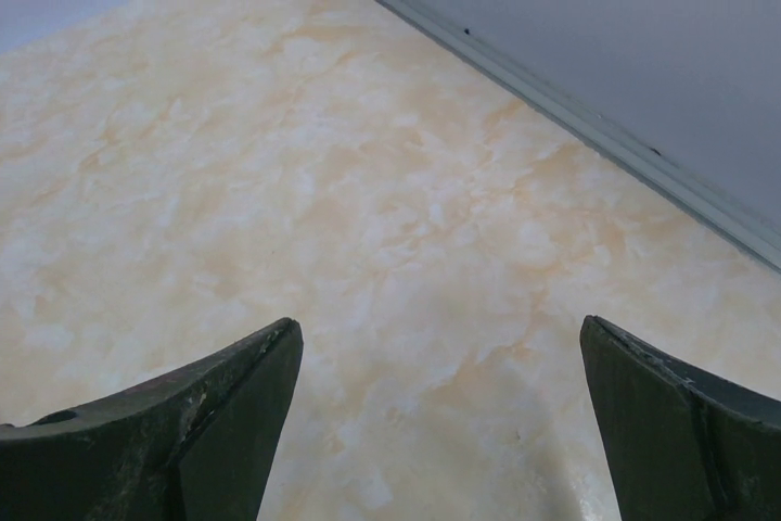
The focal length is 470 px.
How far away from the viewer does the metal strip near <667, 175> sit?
0.270m

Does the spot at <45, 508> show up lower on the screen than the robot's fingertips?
yes

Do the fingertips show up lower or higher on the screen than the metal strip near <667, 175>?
lower

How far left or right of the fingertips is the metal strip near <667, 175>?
right 0.127m

